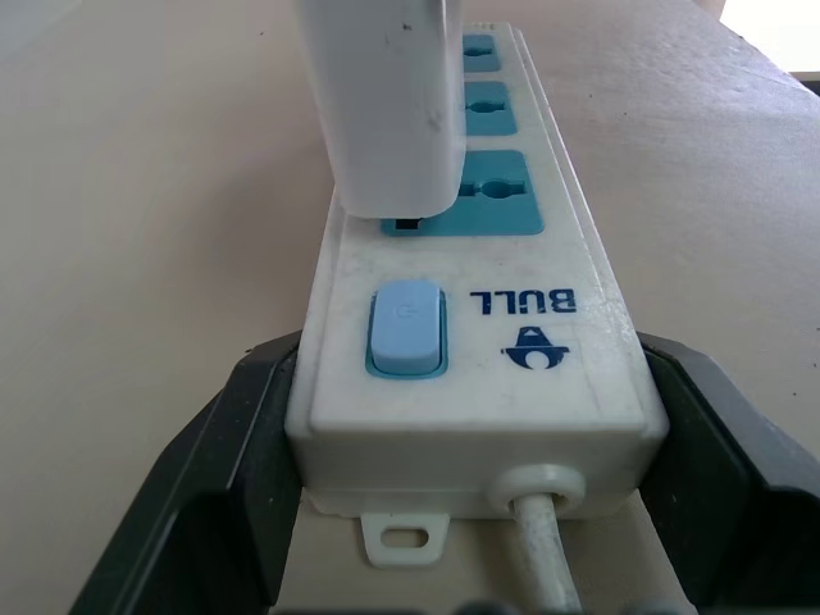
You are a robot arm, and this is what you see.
the blue switch located at (405, 327) width: 1.1cm.
the blue switch located at (405, 327) depth (from camera): 8.2cm.
Euclidean the blue switch located at (405, 327)–the power strip located at (542, 404): 2.4cm.
camera depth of the power strip: 7.5cm.
